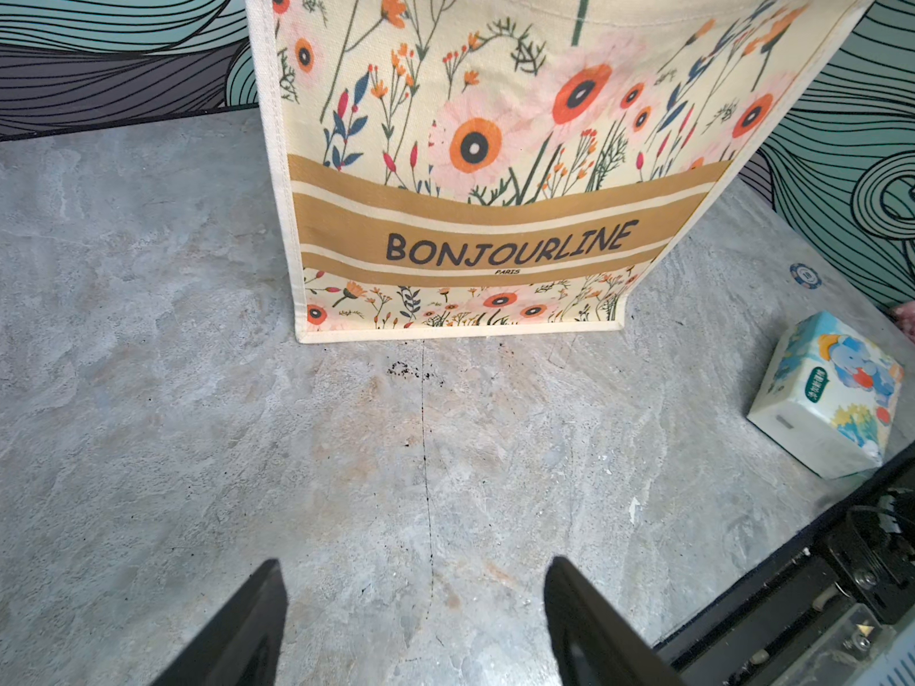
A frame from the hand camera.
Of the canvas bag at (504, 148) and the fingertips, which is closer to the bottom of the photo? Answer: The fingertips.
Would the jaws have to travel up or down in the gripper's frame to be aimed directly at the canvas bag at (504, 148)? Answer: Up.
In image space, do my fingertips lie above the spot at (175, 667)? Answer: Yep.
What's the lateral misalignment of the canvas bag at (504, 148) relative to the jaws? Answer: Right: 5.5 centimeters.
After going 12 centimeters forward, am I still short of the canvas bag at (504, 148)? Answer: Yep.
